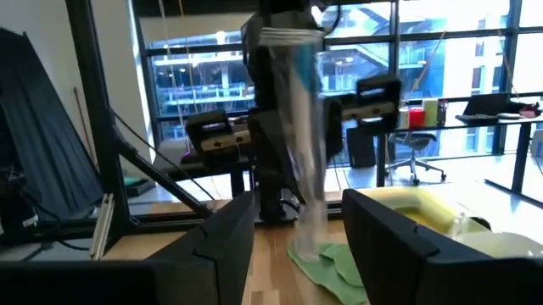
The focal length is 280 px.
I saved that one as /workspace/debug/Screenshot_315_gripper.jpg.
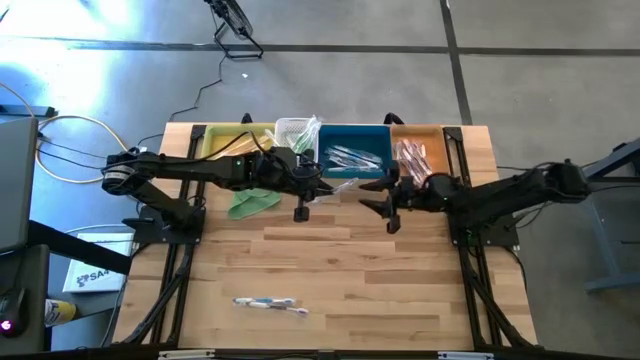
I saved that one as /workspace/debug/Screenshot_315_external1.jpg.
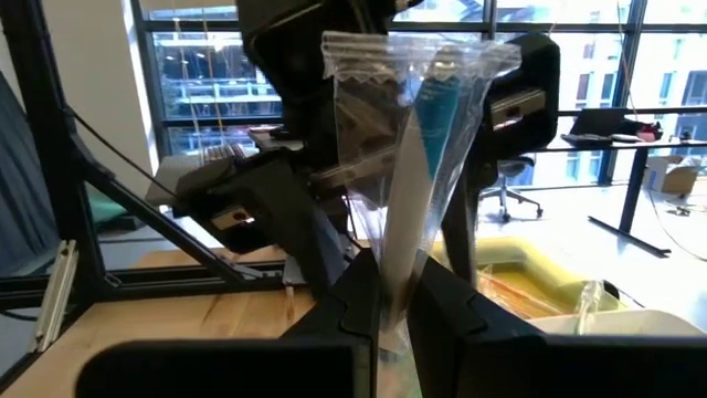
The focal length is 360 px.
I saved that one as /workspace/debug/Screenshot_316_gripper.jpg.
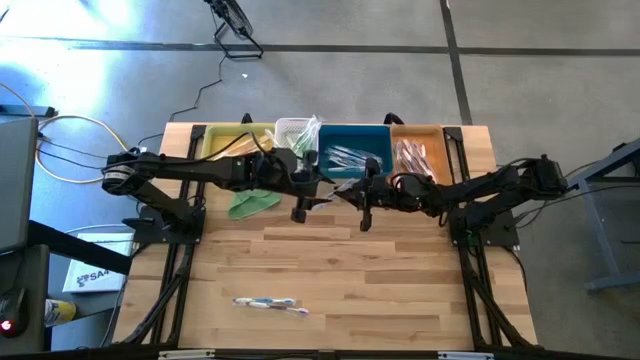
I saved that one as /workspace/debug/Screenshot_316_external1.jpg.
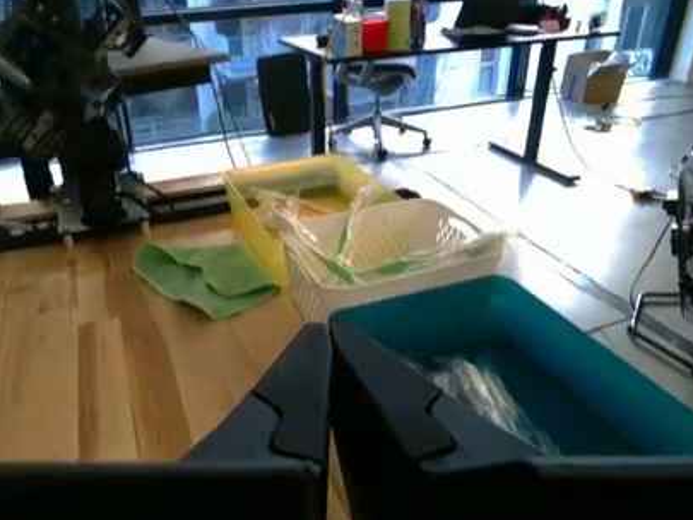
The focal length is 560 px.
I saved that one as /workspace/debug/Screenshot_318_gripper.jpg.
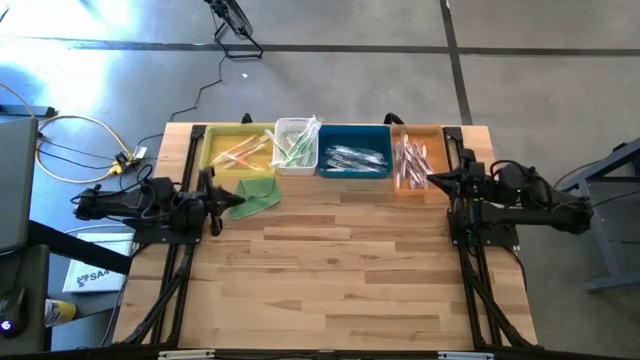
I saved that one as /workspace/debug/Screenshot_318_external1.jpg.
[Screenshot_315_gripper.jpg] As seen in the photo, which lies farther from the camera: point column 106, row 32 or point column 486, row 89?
Point column 486, row 89 lies farther out.
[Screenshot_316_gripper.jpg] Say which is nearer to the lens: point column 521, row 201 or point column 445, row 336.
Closer: point column 445, row 336
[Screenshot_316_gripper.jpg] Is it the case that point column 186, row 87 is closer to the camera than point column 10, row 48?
Nope
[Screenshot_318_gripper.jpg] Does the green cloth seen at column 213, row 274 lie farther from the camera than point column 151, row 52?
Nope
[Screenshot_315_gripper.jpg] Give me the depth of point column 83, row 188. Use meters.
It's 2.79 m away.
